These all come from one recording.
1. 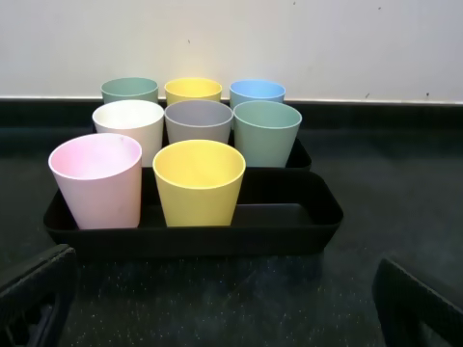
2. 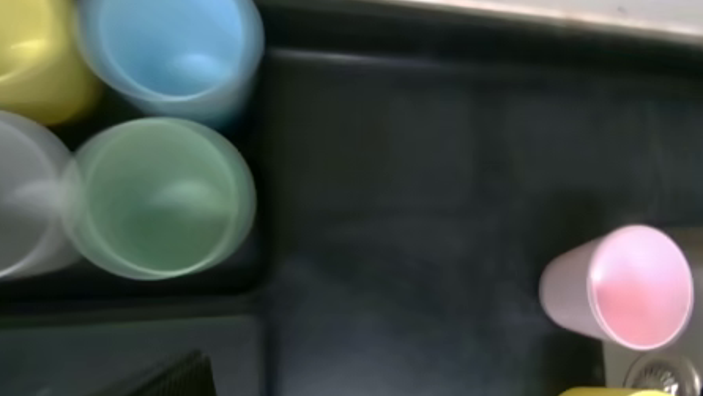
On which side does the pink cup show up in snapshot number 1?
left
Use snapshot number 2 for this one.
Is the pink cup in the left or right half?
right
